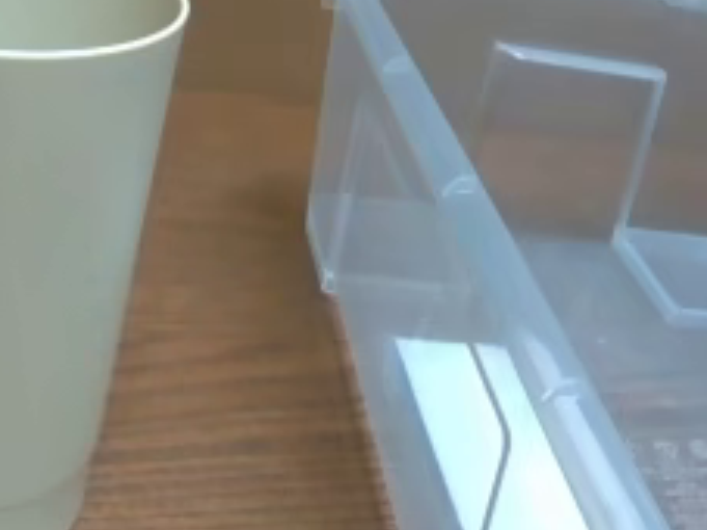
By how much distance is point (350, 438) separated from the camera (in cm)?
37.6

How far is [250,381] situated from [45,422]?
0.443 ft

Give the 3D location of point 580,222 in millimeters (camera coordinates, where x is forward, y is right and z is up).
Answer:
(536, 118, 22)

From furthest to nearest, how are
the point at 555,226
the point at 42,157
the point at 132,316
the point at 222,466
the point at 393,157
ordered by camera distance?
the point at 555,226
the point at 132,316
the point at 222,466
the point at 393,157
the point at 42,157

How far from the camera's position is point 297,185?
52.9 cm

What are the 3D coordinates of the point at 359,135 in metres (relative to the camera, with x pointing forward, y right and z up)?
(0.371, 0.002, 0.048)

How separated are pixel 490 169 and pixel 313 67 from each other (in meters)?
0.16

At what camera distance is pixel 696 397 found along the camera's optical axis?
0.44m

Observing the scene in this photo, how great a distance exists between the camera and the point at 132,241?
9.89 inches

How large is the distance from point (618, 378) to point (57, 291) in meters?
0.28

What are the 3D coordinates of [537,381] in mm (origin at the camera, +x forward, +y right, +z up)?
(202, 35, -23)

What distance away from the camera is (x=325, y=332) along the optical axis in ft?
1.40

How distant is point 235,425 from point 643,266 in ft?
0.84

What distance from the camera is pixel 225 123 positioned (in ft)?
1.88

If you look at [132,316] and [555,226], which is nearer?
[132,316]

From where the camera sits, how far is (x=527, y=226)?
534 mm

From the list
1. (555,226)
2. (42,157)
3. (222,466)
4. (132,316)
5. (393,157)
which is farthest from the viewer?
(555,226)

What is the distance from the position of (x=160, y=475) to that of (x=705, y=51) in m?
0.34

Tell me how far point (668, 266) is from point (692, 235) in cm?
4.0

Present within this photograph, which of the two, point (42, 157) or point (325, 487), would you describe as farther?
point (325, 487)

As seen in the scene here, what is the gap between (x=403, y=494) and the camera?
13.07 inches

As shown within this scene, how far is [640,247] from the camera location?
543 mm

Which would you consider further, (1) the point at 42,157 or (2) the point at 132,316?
(2) the point at 132,316
